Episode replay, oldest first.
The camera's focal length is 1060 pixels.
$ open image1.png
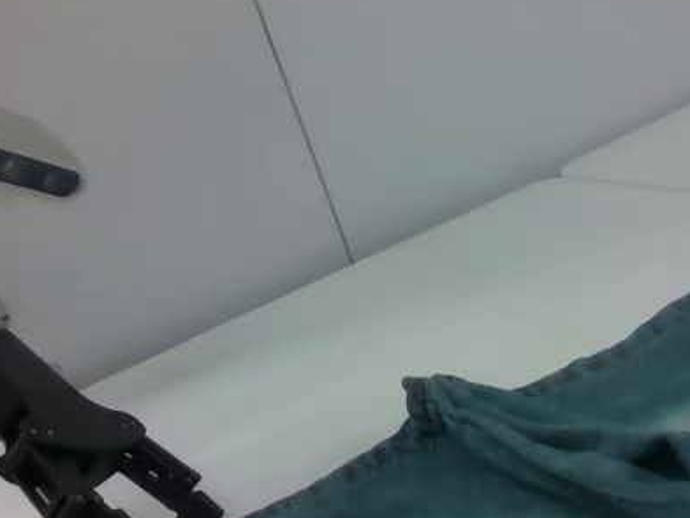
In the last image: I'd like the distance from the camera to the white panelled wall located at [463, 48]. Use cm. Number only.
92.3
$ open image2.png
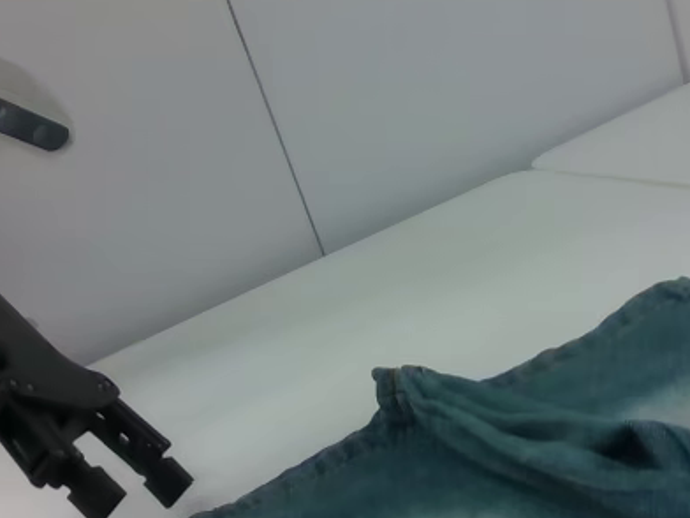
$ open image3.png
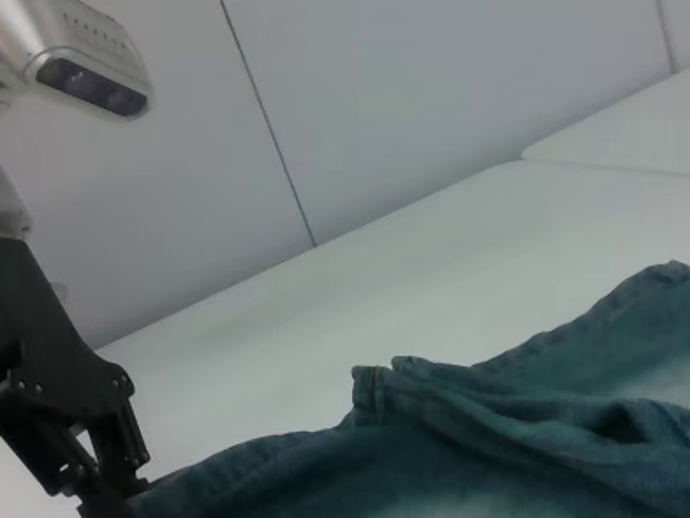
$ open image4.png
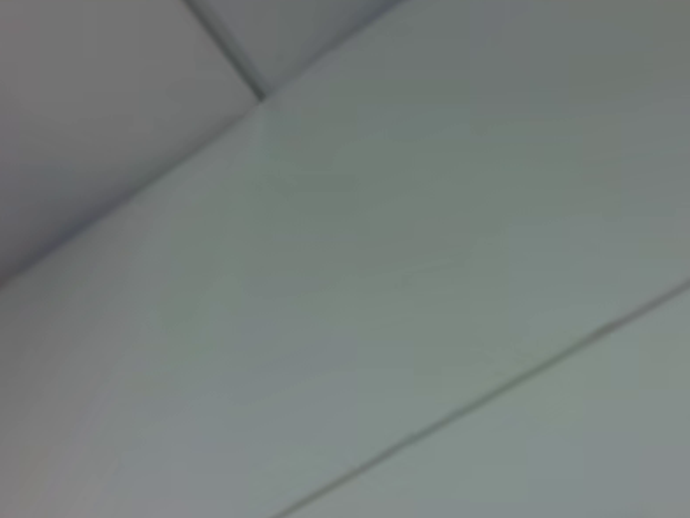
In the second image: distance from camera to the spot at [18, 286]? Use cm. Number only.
85.5
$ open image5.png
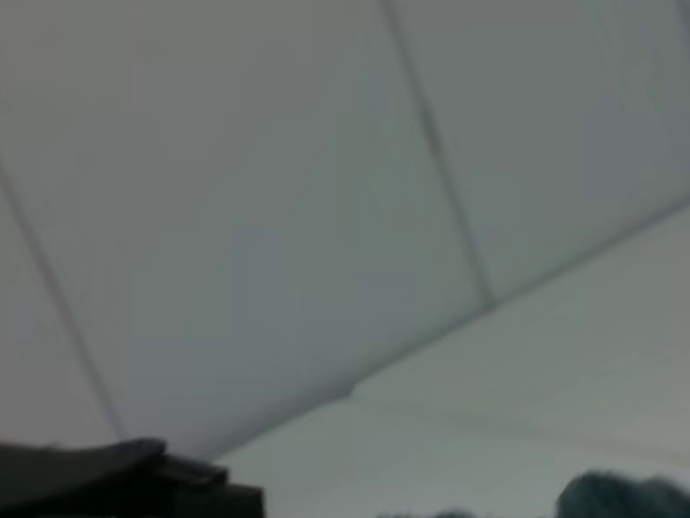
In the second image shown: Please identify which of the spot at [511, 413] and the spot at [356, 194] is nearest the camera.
spot at [511, 413]
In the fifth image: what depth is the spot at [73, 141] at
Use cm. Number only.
86.6
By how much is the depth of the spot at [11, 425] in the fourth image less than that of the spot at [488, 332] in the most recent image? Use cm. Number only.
32.1
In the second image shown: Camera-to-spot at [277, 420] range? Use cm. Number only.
62.5
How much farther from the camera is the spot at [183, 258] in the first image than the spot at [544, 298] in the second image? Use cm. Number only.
23.3
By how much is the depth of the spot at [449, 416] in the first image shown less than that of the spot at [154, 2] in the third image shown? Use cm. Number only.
33.0
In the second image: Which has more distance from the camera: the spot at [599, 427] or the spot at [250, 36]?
spot at [250, 36]
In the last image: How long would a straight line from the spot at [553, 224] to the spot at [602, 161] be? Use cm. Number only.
9.2
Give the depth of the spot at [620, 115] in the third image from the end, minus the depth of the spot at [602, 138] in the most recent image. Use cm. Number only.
-15.9
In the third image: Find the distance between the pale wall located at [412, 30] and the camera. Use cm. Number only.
92.6
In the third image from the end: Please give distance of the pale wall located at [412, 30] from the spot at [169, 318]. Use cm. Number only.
32.0
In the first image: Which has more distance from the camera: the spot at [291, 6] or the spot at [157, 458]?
spot at [291, 6]
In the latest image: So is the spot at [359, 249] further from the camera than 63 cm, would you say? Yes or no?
Yes
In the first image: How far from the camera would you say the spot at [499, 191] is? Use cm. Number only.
96.2
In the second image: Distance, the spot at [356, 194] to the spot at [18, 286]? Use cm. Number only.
29.0
